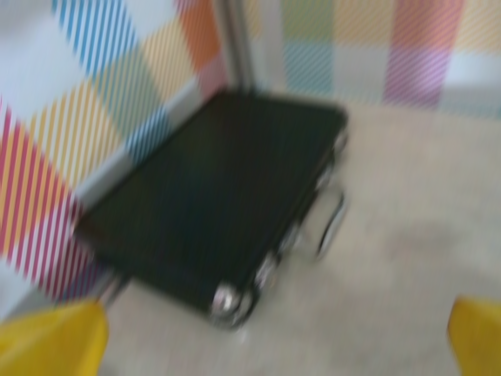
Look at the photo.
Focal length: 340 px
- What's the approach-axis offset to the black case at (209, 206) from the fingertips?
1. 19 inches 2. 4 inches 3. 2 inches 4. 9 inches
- 4
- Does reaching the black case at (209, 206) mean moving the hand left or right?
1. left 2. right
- 1
